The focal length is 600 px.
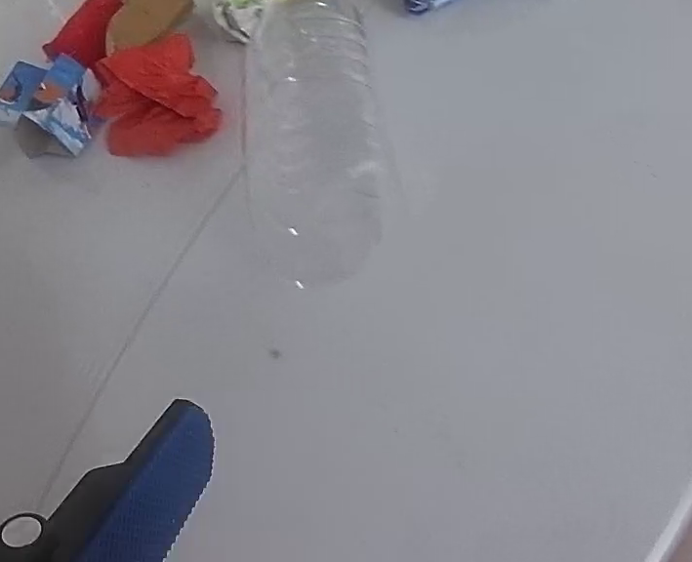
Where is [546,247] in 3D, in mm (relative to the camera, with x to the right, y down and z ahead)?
(79, -13, 230)

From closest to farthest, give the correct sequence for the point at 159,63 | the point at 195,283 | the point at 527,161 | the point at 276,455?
the point at 276,455, the point at 527,161, the point at 195,283, the point at 159,63

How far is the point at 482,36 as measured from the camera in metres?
0.292

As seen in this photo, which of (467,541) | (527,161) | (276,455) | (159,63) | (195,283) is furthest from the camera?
(159,63)

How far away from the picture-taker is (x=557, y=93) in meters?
0.263

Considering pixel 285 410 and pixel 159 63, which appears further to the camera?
pixel 159 63

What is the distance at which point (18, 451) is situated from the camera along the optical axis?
0.862ft

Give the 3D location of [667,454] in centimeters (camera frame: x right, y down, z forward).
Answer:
(10.8, 6.3, 18.1)

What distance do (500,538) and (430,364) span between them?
70 millimetres

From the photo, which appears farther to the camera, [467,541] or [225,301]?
[225,301]

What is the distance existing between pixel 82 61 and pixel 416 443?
12.01 inches

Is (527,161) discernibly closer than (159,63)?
Yes

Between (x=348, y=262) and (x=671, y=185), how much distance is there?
0.463 ft

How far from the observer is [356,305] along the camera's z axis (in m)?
0.244

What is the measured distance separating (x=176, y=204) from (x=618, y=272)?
8.36 inches

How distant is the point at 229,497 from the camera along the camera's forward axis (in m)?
0.223

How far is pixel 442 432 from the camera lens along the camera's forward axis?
21.1 cm

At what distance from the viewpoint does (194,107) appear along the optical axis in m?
0.300

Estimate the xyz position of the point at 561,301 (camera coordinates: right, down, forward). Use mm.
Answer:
(81, 9, 218)

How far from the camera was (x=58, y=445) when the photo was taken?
0.257 metres

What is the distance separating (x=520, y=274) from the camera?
0.228 metres

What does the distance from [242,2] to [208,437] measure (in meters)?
0.289

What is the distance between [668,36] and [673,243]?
0.127m
